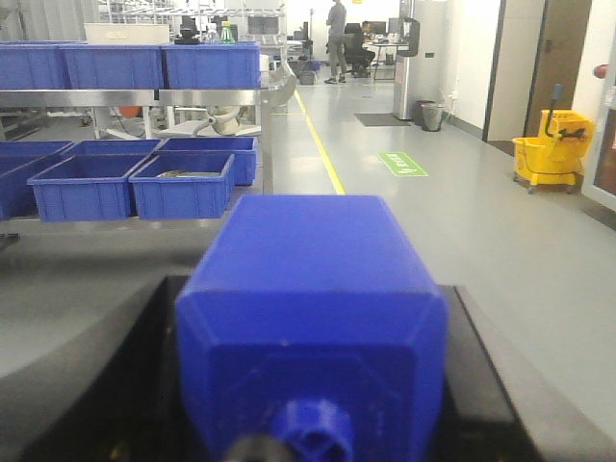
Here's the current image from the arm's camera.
Of point (454, 241) and point (109, 362), the one in front from the camera's view is point (109, 362).
Of point (406, 397) and point (64, 271), the one in front from the camera's view is point (406, 397).
Of point (294, 377) and point (545, 226), the one in front from the camera's view is point (294, 377).
Point (255, 303) appears at a camera distance of 2.9 inches.
The real-world distance between point (64, 271) and point (109, 362) is approximately 92.3 inches.
